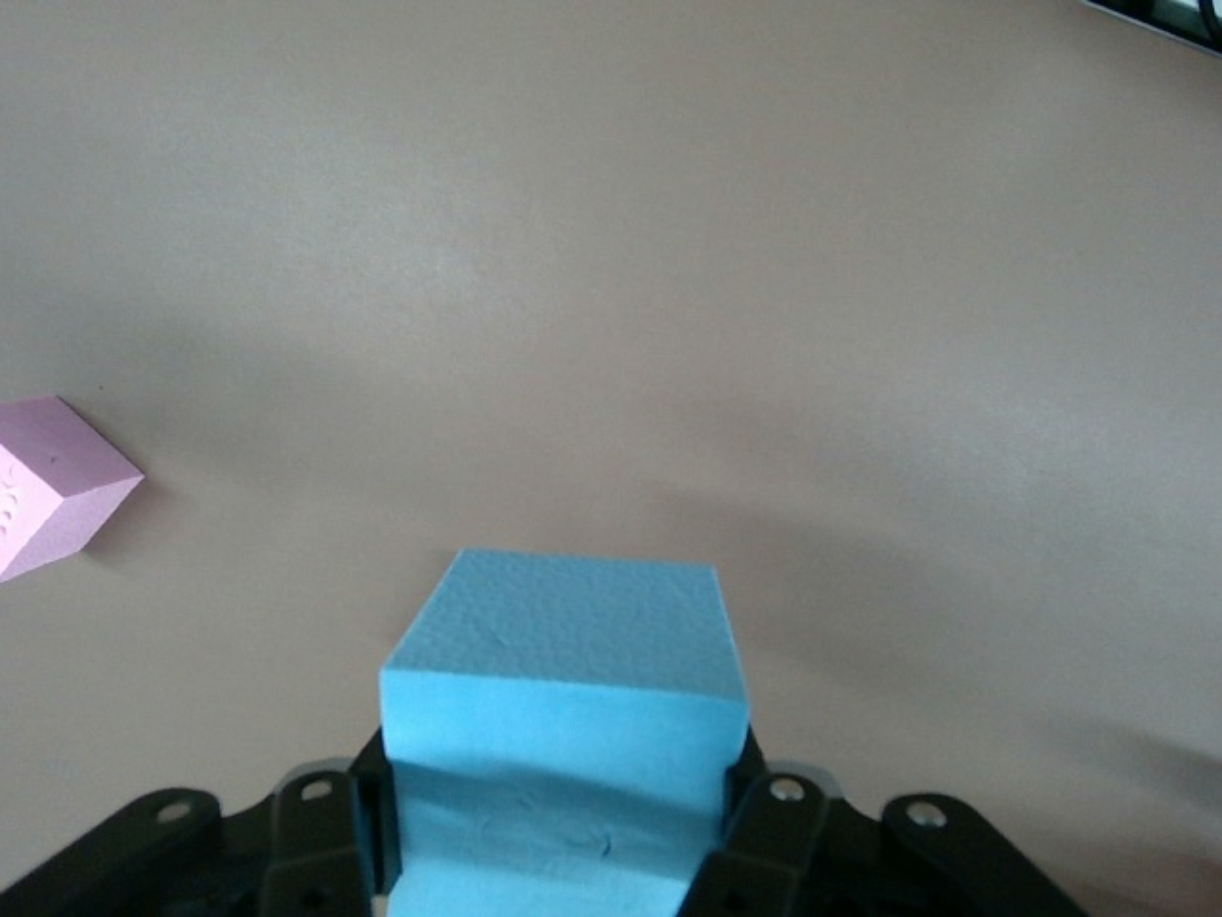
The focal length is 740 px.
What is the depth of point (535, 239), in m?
0.38
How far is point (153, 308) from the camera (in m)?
0.38
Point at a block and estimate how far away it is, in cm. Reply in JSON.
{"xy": [566, 715], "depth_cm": 11.5}
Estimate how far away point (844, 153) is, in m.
0.37
